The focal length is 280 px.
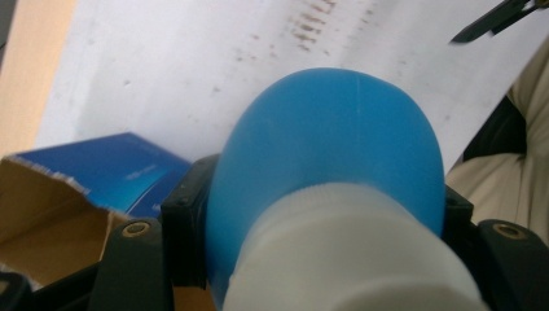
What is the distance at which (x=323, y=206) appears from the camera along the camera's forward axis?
2.60 inches

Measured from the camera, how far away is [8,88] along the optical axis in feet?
1.24

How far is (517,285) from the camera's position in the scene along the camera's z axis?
2.43 inches

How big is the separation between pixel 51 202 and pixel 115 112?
13.5 cm

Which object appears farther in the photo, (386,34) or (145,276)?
(386,34)

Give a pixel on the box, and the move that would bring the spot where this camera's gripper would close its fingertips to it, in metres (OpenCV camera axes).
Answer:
(97, 171), offset (-0.171, 0.007, 0.142)

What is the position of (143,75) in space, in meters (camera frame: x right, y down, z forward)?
(-0.168, -0.102, 0.356)

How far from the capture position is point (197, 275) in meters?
0.09

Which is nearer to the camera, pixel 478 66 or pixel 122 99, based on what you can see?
pixel 478 66

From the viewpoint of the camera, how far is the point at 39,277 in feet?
0.80

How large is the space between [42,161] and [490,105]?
46.2 cm

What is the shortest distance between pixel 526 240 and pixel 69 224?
15.02 inches

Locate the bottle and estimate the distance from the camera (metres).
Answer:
(330, 169), 0.080 metres

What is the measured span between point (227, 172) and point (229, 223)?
16mm

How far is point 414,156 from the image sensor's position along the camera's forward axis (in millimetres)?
84

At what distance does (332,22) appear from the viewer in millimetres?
324

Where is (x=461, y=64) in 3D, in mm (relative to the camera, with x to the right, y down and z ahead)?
(216, -106, 323)

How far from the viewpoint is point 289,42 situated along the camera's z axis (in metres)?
0.33

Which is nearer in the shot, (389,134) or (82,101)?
(389,134)
